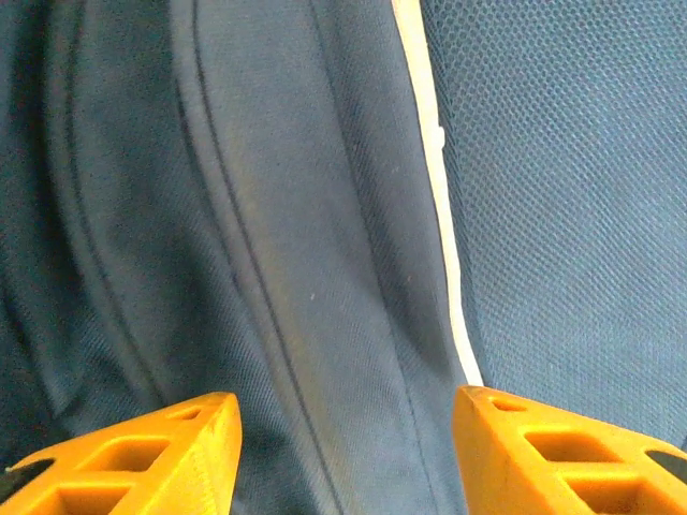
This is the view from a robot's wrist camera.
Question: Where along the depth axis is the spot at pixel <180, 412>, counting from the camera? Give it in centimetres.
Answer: 8.1

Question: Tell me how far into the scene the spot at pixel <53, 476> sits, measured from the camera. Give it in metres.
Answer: 0.061

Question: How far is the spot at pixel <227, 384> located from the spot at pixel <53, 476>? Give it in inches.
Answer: 1.9

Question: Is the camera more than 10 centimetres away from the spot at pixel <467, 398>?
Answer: Nope.

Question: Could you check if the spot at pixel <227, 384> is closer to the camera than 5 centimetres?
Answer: Nope.

